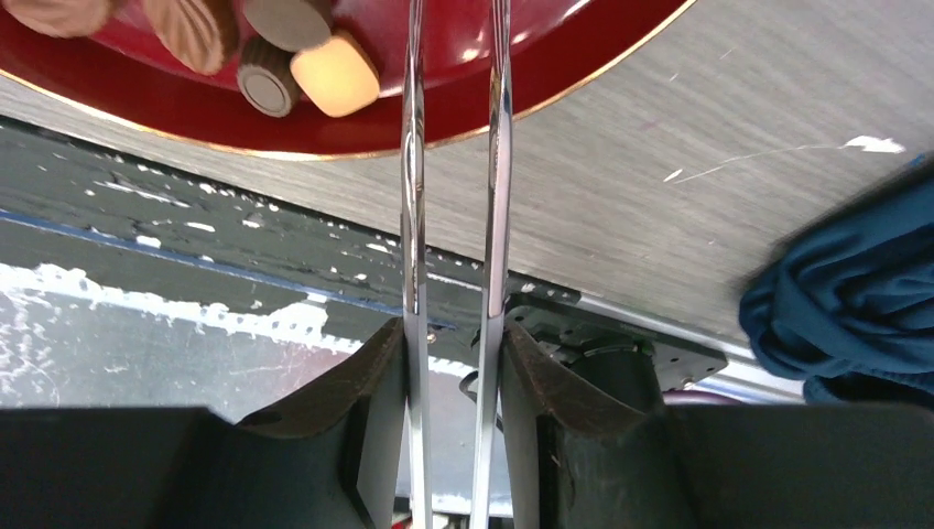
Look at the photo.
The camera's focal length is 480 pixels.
Centering the tool tip on the cream chocolate at <196, 28> calls for a sideways translation of 0.081 m left.
Looking down the gripper's axis, the fingertips are behind the red plate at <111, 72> by 0.080 m.
Projected onto the approach axis, the distance from the fingertips to the cream chocolate at <196, 28> comes to 0.074 m.
Relative to the jaws, the side-to-side position of the red plate is 0.121 m left.
